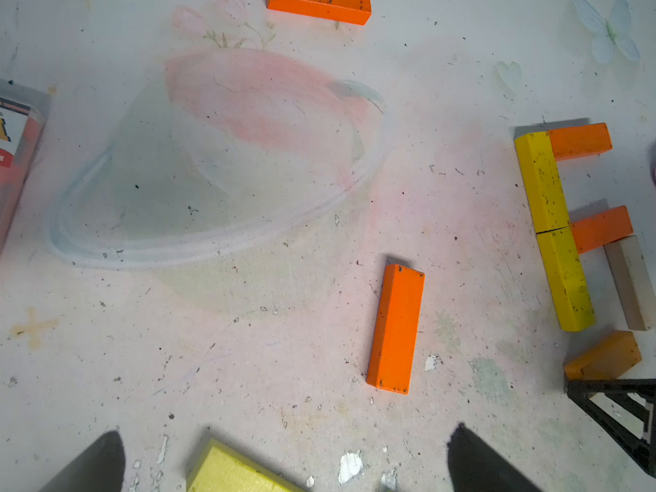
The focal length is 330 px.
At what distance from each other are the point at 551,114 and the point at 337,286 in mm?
300

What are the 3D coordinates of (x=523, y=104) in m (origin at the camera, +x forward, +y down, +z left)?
(0.365, -0.135, -0.195)

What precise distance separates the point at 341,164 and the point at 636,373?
371 millimetres

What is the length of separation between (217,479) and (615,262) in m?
0.416

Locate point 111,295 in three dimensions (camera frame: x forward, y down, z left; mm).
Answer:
(197, 30, 140)

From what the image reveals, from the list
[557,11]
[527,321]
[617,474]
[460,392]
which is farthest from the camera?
[557,11]

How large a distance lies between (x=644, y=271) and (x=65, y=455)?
0.520 metres

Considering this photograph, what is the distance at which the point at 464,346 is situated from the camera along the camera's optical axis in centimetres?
30.0

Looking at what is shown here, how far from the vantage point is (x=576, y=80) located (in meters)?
0.402

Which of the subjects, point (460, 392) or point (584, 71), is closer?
point (460, 392)

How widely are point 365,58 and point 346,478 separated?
0.316 metres

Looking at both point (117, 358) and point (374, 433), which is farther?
point (374, 433)

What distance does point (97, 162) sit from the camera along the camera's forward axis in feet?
0.662

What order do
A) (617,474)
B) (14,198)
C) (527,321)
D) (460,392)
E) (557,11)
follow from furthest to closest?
(557,11), (617,474), (527,321), (460,392), (14,198)

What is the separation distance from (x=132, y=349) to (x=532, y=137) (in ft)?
1.255

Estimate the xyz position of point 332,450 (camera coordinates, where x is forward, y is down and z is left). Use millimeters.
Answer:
(244, 139, -1)

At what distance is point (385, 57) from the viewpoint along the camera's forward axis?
30.3cm

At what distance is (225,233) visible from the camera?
0.230 metres

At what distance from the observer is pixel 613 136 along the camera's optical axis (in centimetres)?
41.6

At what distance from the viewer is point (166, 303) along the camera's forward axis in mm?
210

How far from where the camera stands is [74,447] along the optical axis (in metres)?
0.181

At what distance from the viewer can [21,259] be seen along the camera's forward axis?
180 millimetres

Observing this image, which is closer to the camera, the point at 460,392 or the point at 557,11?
the point at 460,392
